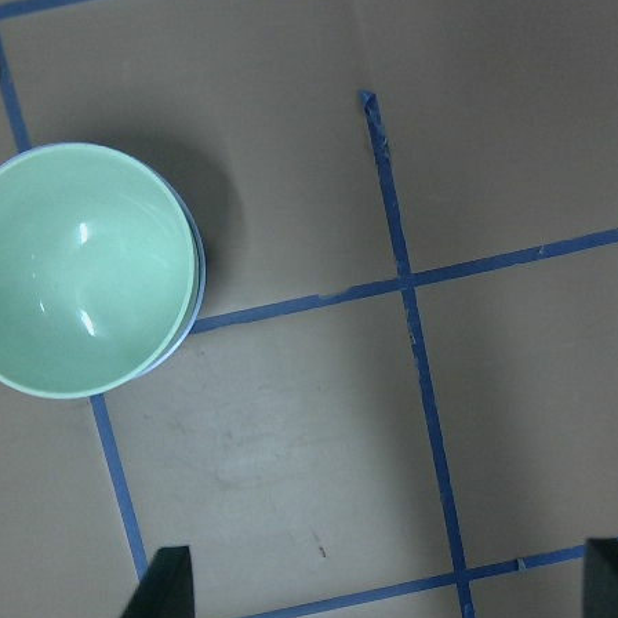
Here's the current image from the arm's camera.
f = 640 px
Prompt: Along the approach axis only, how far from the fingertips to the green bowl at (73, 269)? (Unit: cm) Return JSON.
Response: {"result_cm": 29}

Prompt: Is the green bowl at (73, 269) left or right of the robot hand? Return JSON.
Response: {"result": "left"}

